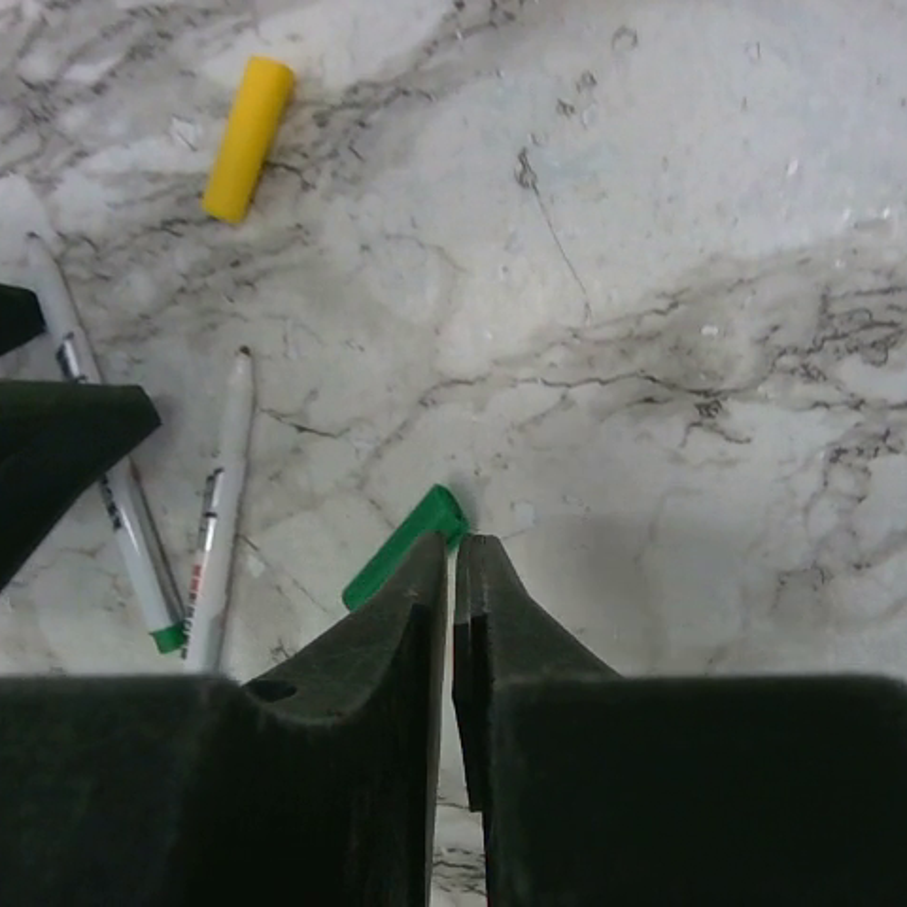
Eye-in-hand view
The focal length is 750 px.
Operator: If the image were rotated 90 degrees clockwise, would the green cap @ column 437, row 514 be above or below the yellow cap @ column 265, row 89?
Robot: below
Operator: Turn the photo upside down with a half-turn. Is the green cap @ column 437, row 514 then to the left or right of the yellow cap @ column 265, row 89?
Robot: left
Operator: If the image were displayed upside down on a monitor, which of the green cap @ column 437, row 514 or the yellow cap @ column 265, row 89 would a viewer see further up the screen?
Robot: the green cap
